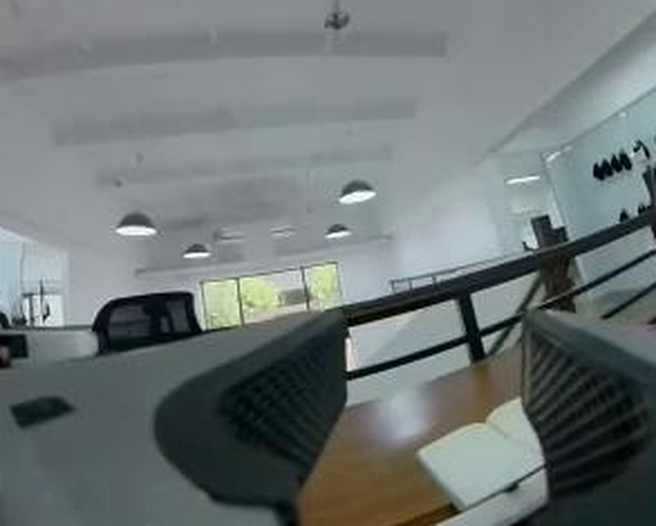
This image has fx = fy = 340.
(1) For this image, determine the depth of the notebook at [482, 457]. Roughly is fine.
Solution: 0.5m
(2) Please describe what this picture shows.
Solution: The picture shows a bright, white-walled office interior viewed from between two dark gripper fingers, with an open book on a brown wooden surface, a black railing, a black mesh chair back, hanging lamps and windows in the background.
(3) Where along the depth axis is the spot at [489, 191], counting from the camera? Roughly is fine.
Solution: 3.8m
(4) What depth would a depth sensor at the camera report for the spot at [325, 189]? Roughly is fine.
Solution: 6.7m
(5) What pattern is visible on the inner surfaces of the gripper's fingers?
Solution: The inner surfaces of the gripper's fingers bear a grid-like, ribbed pattern.
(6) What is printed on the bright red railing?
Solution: The railing is black rather than bright red, and no printing is visible on it.
